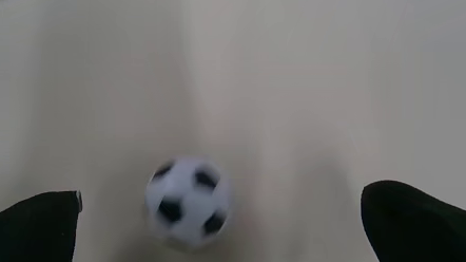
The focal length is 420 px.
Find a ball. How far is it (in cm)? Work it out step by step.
Location: (187, 202)
Edges: (187, 157), (187, 245)
Apparent size = 245 - 157 = 88 px
Actual size ≈ 2.6 cm
Depth = focal length × actual size / apparent size = 420 × 2.6 / 88 = 12.4 cm
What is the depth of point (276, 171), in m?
0.130
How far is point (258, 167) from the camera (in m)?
0.130
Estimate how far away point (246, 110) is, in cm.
14.1
